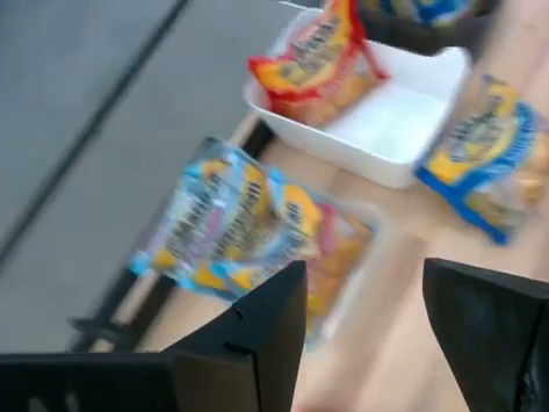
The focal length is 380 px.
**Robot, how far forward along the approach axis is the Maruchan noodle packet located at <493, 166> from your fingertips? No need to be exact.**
Approximately 25 centimetres.

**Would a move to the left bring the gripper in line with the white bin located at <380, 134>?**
No.

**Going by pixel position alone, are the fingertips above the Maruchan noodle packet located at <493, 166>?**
No.

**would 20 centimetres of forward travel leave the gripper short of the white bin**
Yes.

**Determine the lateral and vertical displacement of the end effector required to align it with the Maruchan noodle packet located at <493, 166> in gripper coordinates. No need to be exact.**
14 centimetres to the right, 2 centimetres down.

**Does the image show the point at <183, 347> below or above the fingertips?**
Below.

